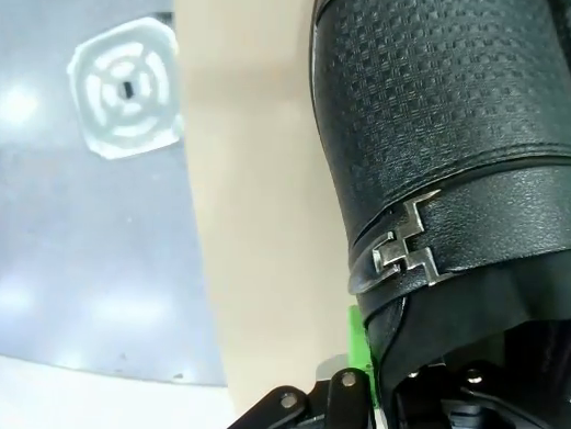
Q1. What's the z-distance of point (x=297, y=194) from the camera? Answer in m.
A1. I'd say 0.24 meters.

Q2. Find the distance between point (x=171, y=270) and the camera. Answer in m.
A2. Close to 1.32 meters.

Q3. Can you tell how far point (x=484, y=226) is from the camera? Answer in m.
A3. 0.09 meters from the camera.

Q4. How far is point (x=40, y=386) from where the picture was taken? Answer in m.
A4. About 1.65 meters.

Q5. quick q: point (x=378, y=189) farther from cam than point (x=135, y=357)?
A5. no

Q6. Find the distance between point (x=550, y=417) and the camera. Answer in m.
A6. Point (x=550, y=417) sits about 0.07 meters away.

